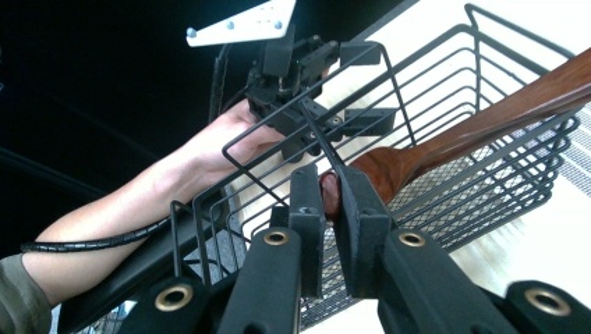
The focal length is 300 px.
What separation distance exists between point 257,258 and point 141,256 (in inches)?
12.66

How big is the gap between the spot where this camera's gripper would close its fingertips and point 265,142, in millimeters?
181

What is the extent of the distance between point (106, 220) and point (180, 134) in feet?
3.113

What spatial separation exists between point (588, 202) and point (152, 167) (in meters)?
0.361

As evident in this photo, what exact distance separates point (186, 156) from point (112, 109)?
3.073ft

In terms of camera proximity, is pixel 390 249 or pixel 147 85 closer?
pixel 390 249

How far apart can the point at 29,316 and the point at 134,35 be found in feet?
2.645

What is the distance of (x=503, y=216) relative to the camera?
0.682 ft

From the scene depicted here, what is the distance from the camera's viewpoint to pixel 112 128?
3.584ft

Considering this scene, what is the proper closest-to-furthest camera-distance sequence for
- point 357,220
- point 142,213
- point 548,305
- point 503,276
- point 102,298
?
point 548,305 → point 357,220 → point 503,276 → point 142,213 → point 102,298

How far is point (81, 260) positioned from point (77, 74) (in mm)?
840

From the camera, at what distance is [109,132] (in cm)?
110.1

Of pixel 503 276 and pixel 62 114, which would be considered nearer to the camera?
pixel 503 276

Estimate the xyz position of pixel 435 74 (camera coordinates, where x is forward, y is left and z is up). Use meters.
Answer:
(0.322, -0.150, 0.099)

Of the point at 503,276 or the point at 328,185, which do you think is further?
the point at 503,276

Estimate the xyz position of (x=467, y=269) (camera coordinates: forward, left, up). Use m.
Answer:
(0.224, -0.128, -0.076)

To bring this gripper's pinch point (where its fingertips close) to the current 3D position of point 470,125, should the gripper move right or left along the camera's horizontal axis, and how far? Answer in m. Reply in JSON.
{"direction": "right", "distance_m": 0.074}

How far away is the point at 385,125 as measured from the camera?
0.235 meters

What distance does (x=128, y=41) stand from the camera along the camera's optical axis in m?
0.888

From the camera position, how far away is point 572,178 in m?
0.220

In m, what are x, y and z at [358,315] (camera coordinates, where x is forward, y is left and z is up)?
(0.243, -0.051, -0.120)

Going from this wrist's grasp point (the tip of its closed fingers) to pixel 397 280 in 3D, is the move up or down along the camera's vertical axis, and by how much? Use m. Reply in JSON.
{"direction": "down", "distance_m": 0.017}

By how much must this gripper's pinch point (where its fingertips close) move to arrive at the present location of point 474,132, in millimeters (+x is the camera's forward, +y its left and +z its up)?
(29, -75, 22)

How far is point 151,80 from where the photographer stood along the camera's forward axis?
3.268ft

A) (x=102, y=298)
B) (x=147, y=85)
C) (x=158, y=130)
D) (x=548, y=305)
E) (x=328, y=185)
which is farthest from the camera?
(x=158, y=130)

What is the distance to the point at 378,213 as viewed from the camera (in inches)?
2.90

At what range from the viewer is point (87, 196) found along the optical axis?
1025 mm
